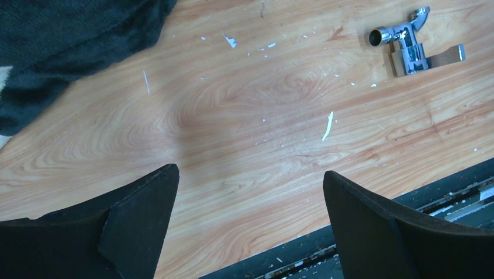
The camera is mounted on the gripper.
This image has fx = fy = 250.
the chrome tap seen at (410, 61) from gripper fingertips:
9.0in
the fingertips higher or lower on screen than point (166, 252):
higher
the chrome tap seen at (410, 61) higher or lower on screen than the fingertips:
higher
